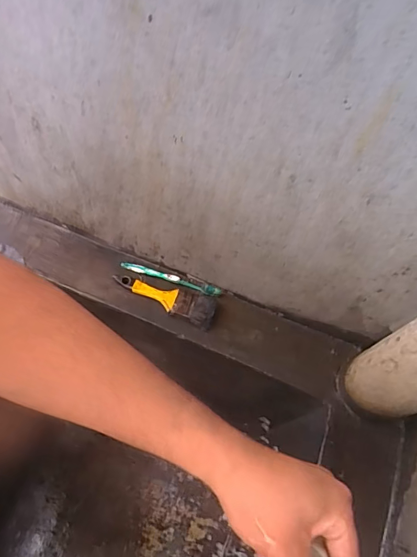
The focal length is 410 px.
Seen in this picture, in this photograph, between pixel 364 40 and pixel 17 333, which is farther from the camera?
pixel 364 40

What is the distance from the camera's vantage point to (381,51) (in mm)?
345

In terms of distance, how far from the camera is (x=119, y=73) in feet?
1.410

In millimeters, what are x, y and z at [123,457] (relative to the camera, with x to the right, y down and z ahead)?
(-229, 473, 1026)

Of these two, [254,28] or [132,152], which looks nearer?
[254,28]

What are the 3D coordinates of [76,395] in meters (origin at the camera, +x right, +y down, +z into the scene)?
(-0.095, 0.084, 0.276)

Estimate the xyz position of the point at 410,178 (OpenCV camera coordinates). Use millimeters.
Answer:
(187, -92, 424)

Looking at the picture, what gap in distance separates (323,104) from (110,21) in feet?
0.689

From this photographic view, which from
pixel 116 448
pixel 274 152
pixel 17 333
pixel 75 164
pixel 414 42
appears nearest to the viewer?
pixel 17 333

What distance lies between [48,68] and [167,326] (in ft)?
1.372

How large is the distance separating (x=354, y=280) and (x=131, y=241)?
359mm

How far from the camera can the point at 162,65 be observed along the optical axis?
408 mm

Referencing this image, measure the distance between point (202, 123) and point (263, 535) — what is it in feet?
1.269

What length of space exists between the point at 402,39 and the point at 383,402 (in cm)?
44.6

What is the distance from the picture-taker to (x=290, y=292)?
2.177 feet

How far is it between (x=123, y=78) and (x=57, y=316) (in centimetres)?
28.2

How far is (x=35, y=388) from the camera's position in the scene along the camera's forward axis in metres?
0.272

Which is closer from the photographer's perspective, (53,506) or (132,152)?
(132,152)

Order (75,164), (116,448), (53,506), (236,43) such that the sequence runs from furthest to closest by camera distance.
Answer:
(116,448) → (53,506) → (75,164) → (236,43)

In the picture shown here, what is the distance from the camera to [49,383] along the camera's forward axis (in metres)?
0.272

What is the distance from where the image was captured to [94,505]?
0.946 meters

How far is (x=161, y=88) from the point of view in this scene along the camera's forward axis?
1.412 ft

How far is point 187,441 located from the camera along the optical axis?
28.5 cm
